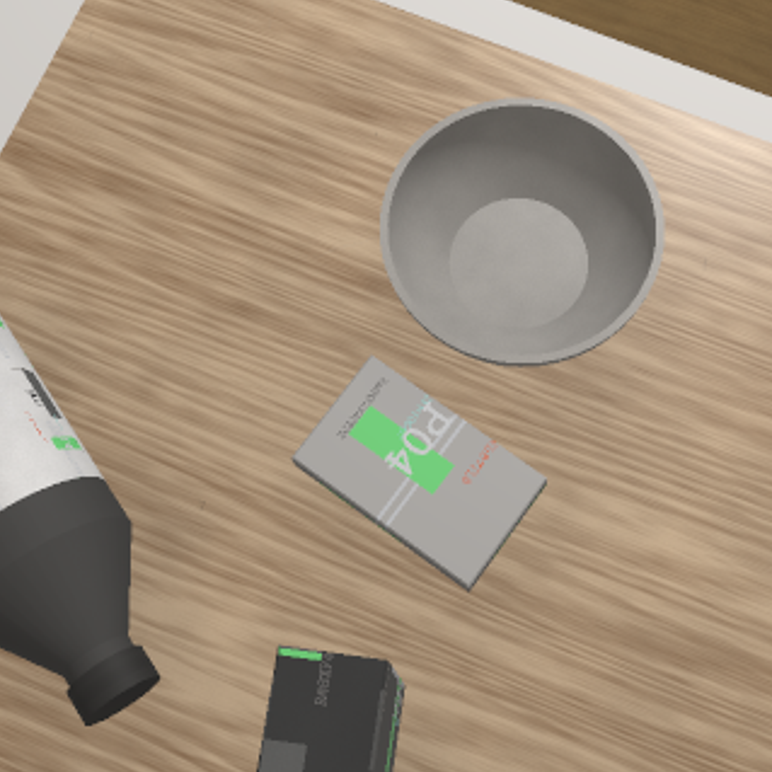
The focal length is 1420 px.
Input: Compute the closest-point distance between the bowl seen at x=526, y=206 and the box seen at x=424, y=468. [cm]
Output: ~2.2 cm.
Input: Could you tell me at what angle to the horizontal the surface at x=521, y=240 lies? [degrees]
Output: ~0 deg.
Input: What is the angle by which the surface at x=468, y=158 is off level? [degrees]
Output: ~57 deg.
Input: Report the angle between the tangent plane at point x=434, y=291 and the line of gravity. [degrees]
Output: ~42 deg.
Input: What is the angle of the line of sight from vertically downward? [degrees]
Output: ~16 deg.
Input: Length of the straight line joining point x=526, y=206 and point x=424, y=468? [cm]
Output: ~12.0 cm.
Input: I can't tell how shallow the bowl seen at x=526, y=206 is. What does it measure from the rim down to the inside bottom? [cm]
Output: ~3.9 cm.
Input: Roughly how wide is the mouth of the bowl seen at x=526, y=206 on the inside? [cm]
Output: ~10.3 cm.
